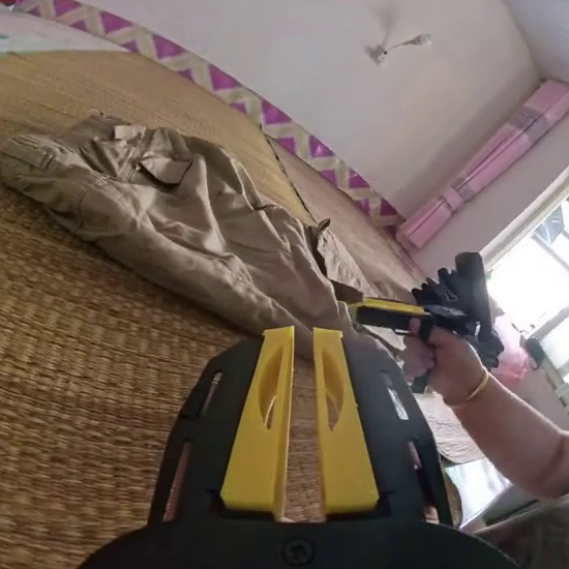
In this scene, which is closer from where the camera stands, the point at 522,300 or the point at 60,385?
the point at 60,385

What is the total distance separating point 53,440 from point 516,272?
3.28 m

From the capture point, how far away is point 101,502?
0.456 feet

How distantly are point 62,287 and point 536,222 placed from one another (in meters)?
3.37

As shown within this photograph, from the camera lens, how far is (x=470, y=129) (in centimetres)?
258.7

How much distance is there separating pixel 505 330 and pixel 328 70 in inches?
97.18

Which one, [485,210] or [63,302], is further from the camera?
[485,210]

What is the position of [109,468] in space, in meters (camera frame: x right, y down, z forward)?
(-0.130, 0.125, 0.161)

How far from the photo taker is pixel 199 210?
414mm

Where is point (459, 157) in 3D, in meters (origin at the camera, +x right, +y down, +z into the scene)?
(1.919, -1.497, 2.806)

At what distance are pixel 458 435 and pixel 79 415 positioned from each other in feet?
2.45

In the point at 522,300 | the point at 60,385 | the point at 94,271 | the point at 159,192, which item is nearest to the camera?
the point at 60,385

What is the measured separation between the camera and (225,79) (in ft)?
6.78

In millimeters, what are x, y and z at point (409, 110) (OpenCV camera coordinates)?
(1157, -1735, 2450)

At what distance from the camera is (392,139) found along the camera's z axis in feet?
8.71

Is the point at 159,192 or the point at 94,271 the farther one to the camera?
the point at 159,192

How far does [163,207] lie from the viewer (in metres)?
0.39

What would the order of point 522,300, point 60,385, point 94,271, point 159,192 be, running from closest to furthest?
point 60,385 < point 94,271 < point 159,192 < point 522,300

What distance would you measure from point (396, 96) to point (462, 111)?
2.614ft

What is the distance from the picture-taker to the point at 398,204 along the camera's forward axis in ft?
10.44

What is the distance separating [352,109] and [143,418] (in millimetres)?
2889

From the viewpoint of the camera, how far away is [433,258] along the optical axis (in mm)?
2913

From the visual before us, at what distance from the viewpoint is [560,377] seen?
1677 mm
